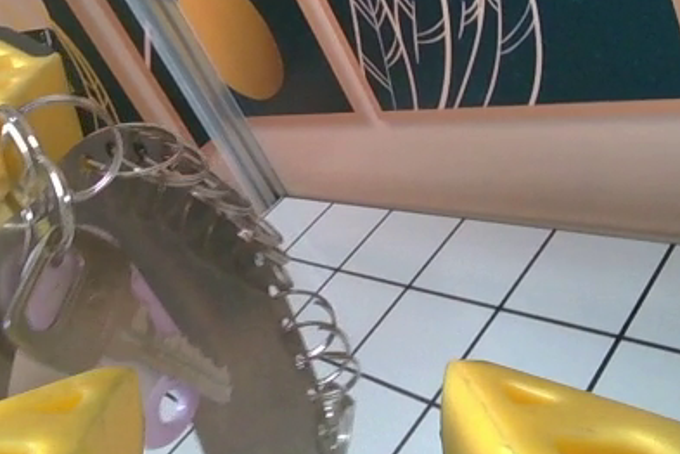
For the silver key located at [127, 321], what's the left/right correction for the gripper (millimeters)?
29 millimeters to the left.

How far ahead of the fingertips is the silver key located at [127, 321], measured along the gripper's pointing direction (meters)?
0.028 meters.

